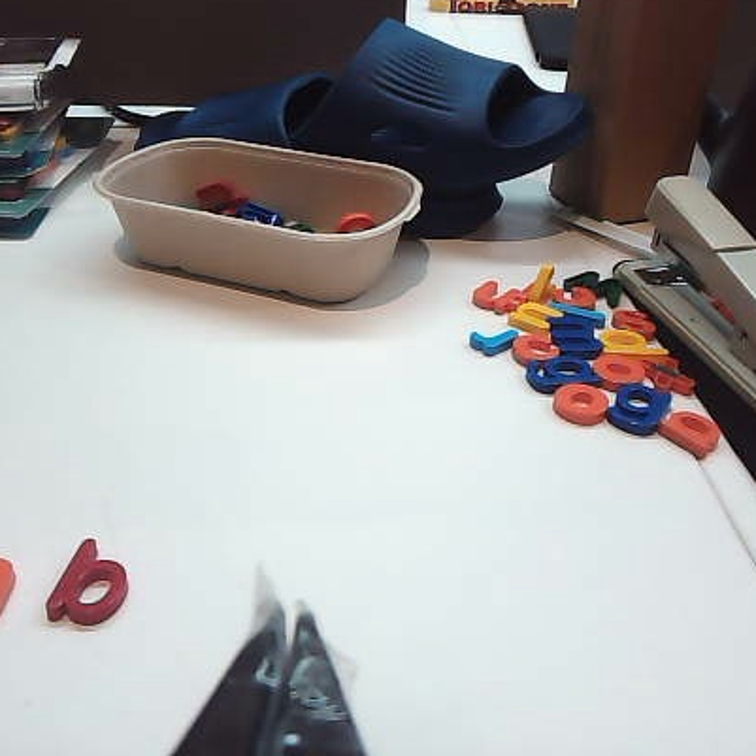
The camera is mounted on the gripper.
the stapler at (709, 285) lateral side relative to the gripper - right
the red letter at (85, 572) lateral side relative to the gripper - left
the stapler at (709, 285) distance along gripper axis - 0.309 metres
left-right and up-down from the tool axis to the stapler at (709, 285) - 0.172 metres right, 0.135 metres down
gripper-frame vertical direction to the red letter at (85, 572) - down
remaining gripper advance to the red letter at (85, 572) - 0.140 metres
